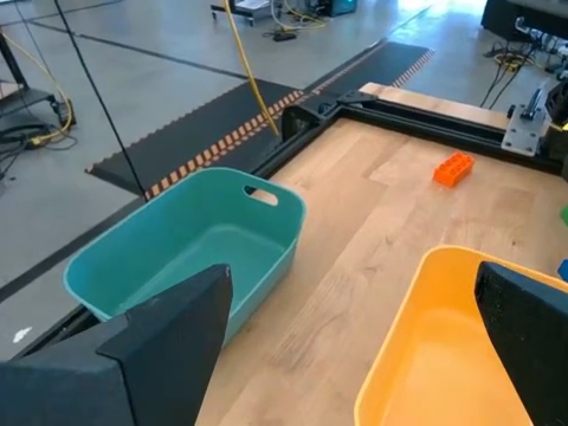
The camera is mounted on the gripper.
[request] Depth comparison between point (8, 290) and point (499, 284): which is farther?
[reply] Point (8, 290).
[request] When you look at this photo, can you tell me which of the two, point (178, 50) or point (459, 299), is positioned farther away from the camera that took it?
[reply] Point (178, 50).
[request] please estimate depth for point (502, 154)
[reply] 57.5cm.
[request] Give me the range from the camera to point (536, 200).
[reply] 50.1cm.
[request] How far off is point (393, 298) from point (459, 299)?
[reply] 6.6cm.
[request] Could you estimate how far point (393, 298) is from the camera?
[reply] 39.1cm.
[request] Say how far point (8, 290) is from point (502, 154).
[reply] 170.3cm.
